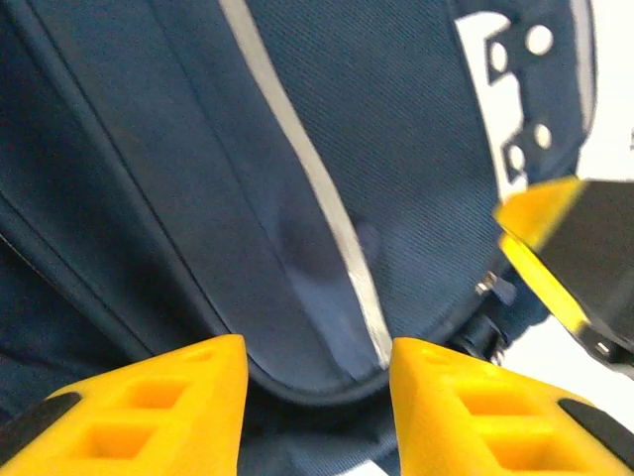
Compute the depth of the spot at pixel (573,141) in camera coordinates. 27.8 cm
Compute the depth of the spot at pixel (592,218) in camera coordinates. 14.7 cm
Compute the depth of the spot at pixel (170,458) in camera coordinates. 5.1 cm
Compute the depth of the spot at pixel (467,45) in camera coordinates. 18.9 cm
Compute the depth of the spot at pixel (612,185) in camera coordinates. 14.7 cm
